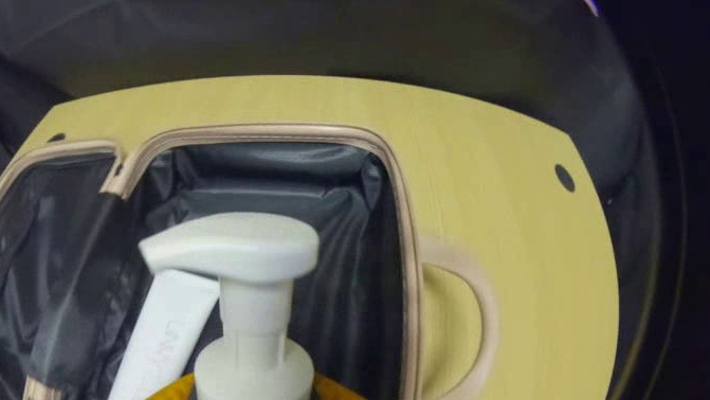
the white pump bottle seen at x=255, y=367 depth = 8.1 cm
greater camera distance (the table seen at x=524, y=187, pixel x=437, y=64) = pixel x=437, y=64
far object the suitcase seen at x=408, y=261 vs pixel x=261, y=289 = the suitcase seen at x=408, y=261
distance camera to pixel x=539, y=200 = 36.4 cm
